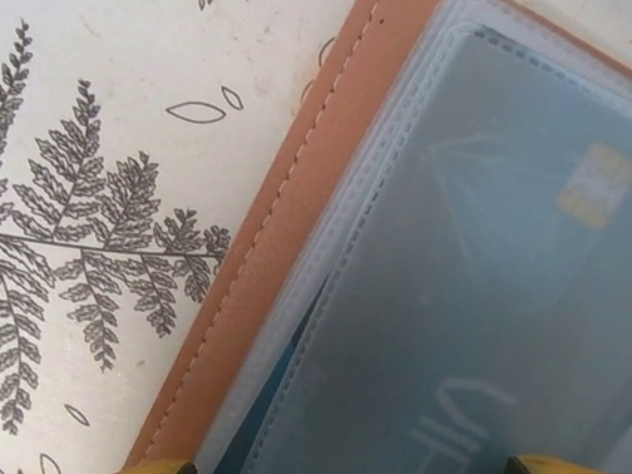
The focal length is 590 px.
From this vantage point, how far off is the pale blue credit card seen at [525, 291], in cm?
9.0 cm

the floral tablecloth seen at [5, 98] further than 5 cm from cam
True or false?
True

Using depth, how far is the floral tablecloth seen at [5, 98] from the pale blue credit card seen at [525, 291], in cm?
9.0 cm

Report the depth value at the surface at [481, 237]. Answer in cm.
8.9 cm

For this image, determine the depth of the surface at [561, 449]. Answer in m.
0.094 m

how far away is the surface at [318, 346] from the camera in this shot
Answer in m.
0.093 m

